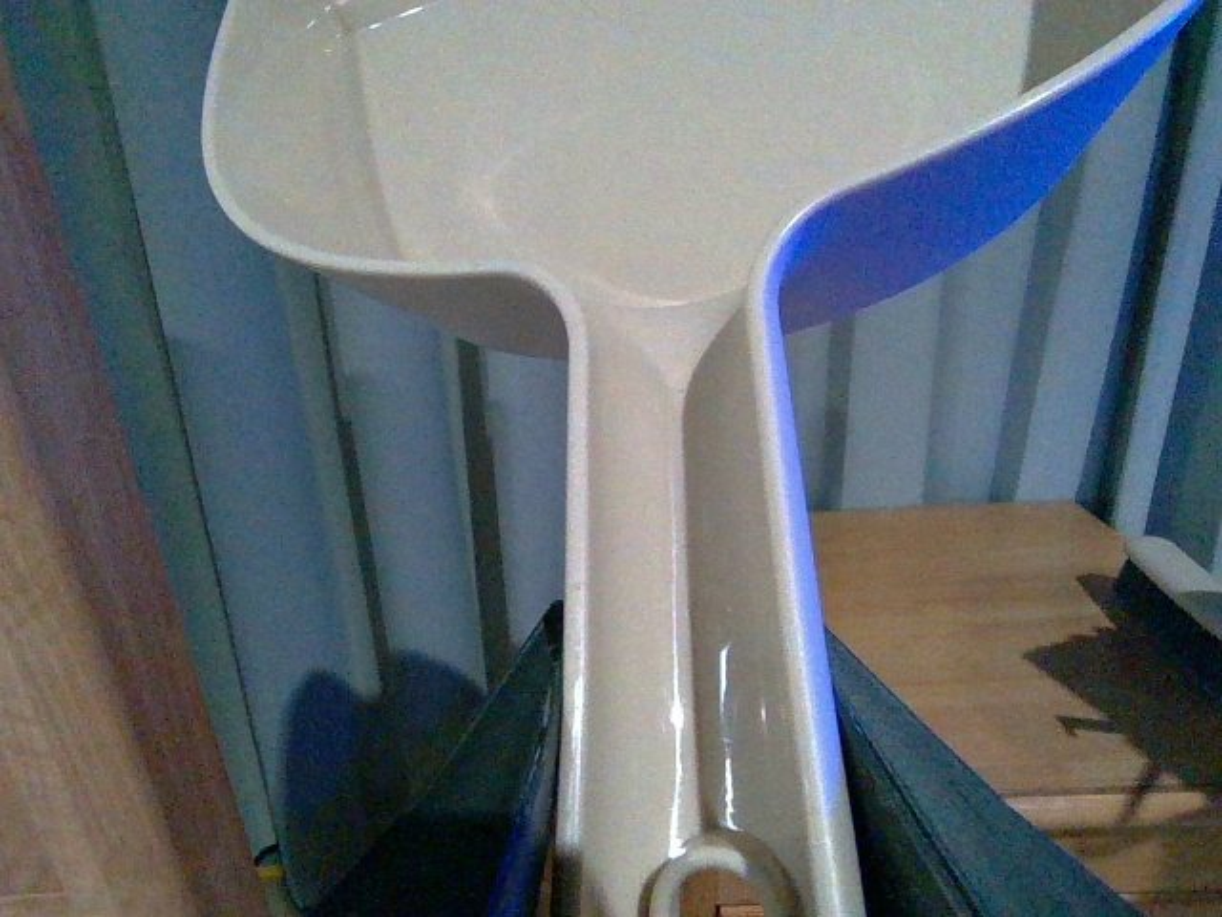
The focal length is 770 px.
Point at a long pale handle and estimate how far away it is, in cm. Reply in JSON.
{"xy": [701, 744], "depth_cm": 8.7}
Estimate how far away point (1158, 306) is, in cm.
71.0
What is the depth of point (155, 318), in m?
0.696
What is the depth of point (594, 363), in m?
0.101
